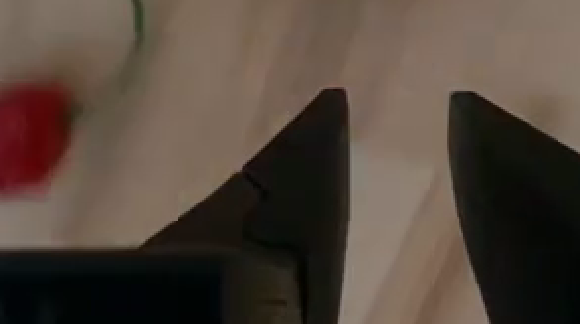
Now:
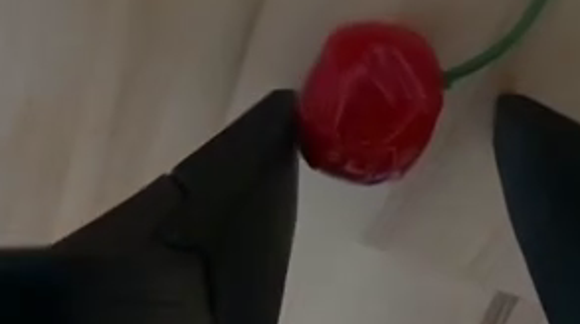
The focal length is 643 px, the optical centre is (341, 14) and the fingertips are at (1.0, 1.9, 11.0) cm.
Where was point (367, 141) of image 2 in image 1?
[13, 169]
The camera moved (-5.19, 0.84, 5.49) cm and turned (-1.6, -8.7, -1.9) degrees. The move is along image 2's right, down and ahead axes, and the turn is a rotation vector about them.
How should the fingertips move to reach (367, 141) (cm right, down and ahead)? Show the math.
Match in image 1: (13, 169)
Lens distortion: small
Without the rotation = (13, 169) rotated by (1.6, 8.7, 1.9) degrees = (125, 132)
Disparity in x = 125 - 367 = -242 px
Pixels from centre = 125 - 341 = -216 px
Depth = (focal length * move right - pixels from centre * move ahead) / disparity = (643 * (-5.19) - (-216) * 5.49) / (-242) = (-3337.17 - (-1185.84)) / (-242) = -2151.33 / (-242) = 8.9 cm
Right of the camera = (x - centre x) * depth / focal length = (367 - 341) * 8.9 / 643 = 0.4 cm
Down from the camera = (y - centre y) * depth / focal length = (141 - 14) * 8.9 / 643 = 1.8 cm
Offset = (right, down, depth) - fingertips = (0.4, 1.8, 8.9) - (1.0, 1.9, 11.0) = (-0.6, -0.1, -2.1) cm
Is that point where the fingertips would close? yes
